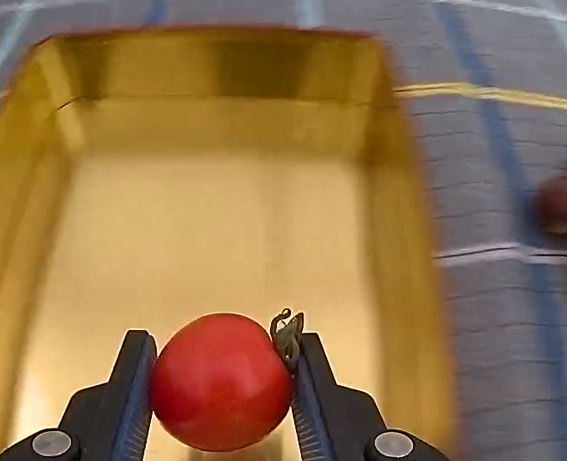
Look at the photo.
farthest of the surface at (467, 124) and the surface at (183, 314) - the surface at (467, 124)
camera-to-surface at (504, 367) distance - 194 mm
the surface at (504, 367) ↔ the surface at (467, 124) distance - 137 mm
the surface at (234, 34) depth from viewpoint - 231 mm
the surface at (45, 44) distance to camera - 218 mm
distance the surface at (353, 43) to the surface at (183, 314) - 146 mm
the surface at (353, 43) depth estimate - 231 mm
